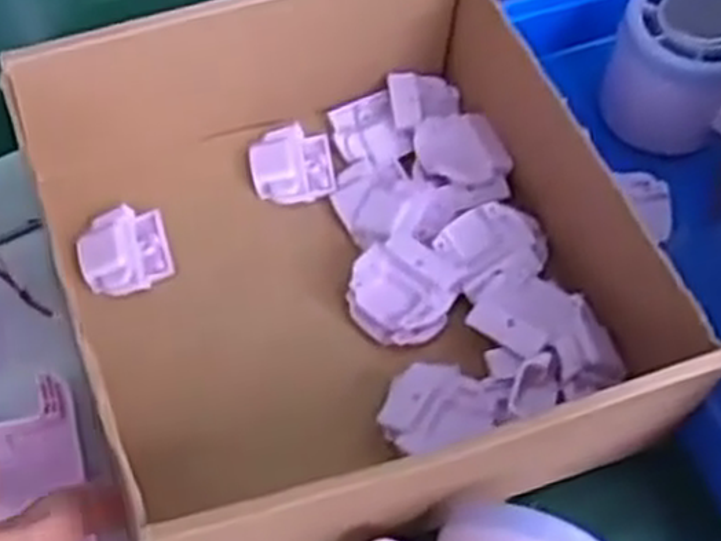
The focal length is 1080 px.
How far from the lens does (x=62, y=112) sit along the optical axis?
1.345ft

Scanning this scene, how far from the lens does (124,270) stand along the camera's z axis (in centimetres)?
41.3

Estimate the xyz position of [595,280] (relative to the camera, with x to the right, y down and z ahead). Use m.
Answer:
(0.088, 0.004, 0.417)

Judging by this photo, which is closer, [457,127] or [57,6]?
[457,127]

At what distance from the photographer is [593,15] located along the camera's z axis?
482 millimetres

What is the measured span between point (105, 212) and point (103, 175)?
0.049 ft

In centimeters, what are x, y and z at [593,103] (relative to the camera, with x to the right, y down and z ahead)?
(10.2, -7.3, 48.6)

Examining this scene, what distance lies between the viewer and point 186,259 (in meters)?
0.43

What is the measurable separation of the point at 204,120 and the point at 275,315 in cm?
9.3

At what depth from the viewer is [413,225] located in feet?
1.42

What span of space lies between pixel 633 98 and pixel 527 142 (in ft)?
0.16

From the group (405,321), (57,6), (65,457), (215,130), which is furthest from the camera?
(57,6)

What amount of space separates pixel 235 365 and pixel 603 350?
13.5 cm

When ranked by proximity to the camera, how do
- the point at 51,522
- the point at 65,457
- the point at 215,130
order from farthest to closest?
the point at 215,130 → the point at 65,457 → the point at 51,522

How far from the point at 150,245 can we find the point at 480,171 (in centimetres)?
13.8

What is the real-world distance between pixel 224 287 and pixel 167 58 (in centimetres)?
9.4

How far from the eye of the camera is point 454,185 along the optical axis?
447 mm

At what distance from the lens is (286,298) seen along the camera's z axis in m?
0.43

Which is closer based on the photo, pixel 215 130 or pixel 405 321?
pixel 405 321

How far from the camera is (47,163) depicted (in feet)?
1.35

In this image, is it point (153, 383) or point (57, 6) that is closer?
point (153, 383)

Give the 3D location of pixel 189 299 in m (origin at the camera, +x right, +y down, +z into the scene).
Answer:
(-0.068, 0.011, 0.422)

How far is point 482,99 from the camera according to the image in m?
0.47
